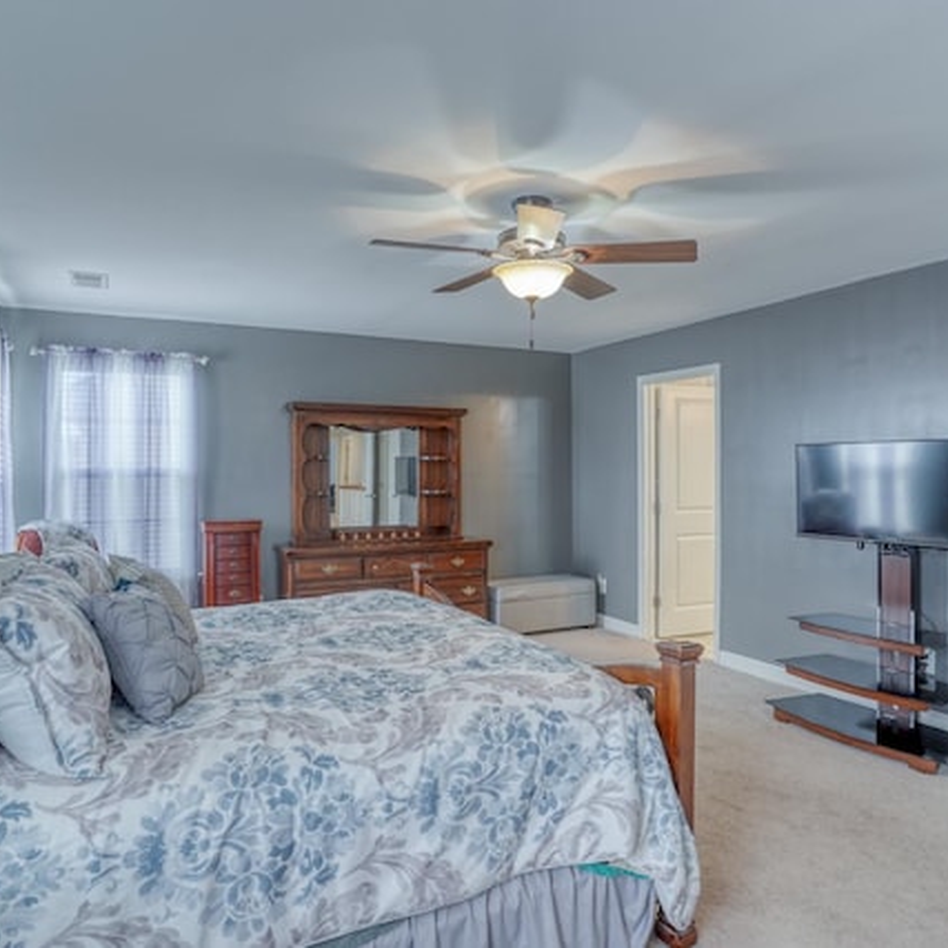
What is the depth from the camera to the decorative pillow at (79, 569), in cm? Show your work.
Edges: (46, 548), (109, 591)
Actual size across the line of sight ≈ 25.6 cm
Size in pixels = √((109 - 46)² + (591 - 548)²) = 76 px
Focal length ≈ 740 px
Depth = focal length · actual size / size in pixels = 740 · 25.6 / 76 = 249.3 cm
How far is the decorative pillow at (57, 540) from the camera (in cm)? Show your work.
Edges: (14, 541), (98, 541)
Actual size across the line of sight ≈ 36.7 cm
Size in pixels = 98 - 14 = 84 px
Depth = focal length · actual size / size in pixels = 740 · 36.7 / 84 = 323.3 cm
